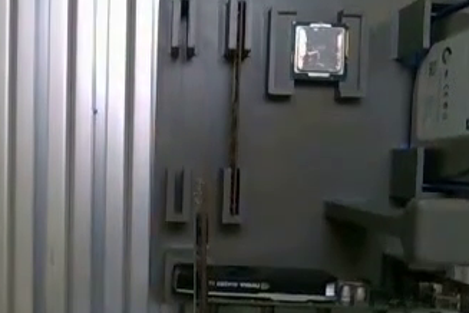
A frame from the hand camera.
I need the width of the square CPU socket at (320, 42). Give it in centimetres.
I'd estimate 3.4 centimetres.
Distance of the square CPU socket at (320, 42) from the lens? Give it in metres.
Roughly 0.361 metres from the viewpoint.
